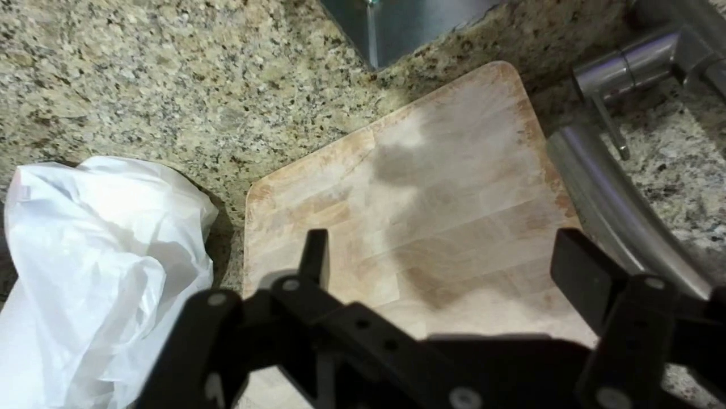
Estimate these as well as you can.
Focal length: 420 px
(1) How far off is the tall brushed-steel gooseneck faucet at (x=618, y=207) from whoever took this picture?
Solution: Approximately 163 mm.
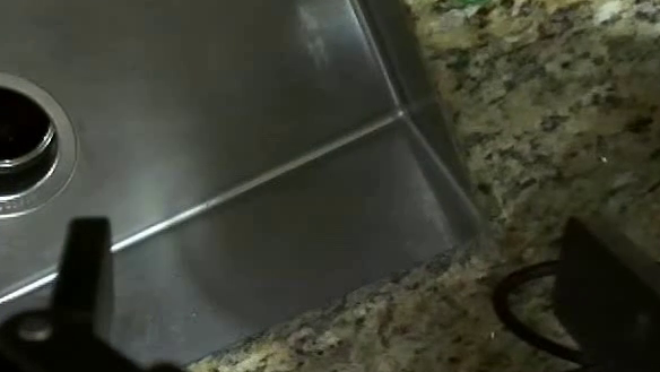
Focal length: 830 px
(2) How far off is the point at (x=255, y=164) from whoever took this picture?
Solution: Approximately 604 mm.
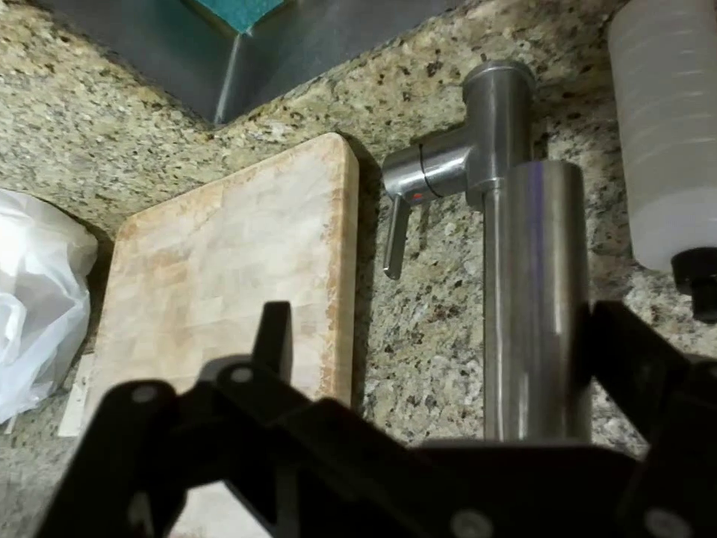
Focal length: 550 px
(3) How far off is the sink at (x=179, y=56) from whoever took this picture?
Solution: Approximately 534 mm.
